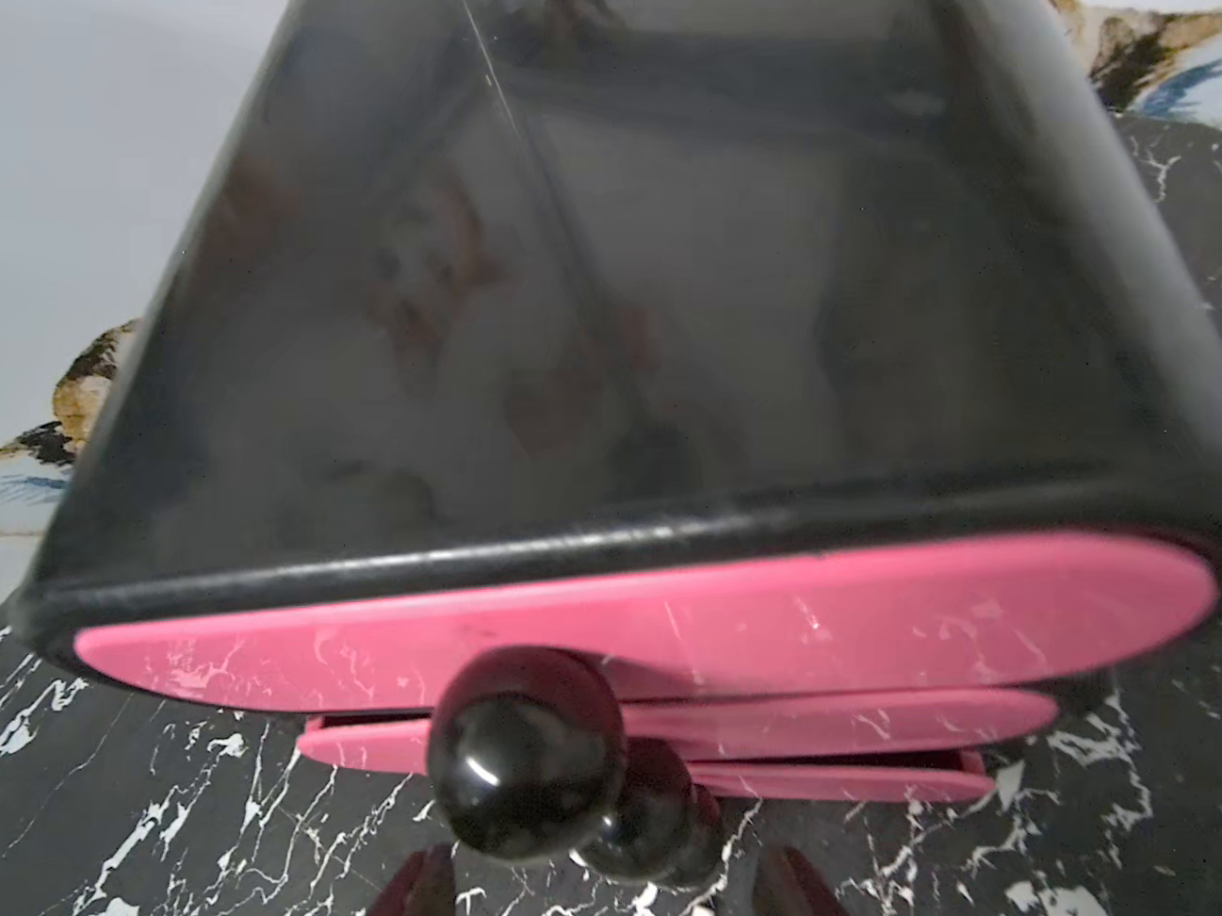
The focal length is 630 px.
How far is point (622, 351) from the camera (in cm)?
8.4
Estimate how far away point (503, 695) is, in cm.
8.9
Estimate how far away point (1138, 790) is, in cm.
19.4
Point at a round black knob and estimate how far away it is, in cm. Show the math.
Location: (529, 729)
Edge pixels: (427, 754), (626, 754)
Apparent size = 626 - 427 = 199 px
True size ~ 2.9 cm
Distance from the camera = focal length * true size / apparent size = 630 * 2.9 / 199 = 9.2 cm
